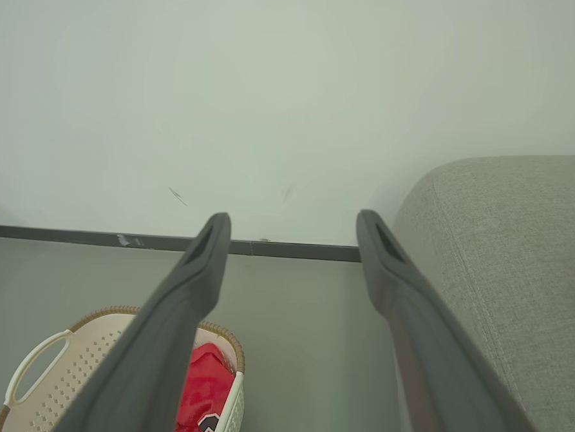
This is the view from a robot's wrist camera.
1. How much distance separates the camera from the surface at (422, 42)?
I'd estimate 43.2 cm.
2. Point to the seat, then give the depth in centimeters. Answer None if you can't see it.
(521, 251), 26.8 cm
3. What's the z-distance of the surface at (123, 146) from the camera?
Approximately 62.6 cm.
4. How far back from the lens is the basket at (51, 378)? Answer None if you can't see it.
Somewhere near 43.0 cm.
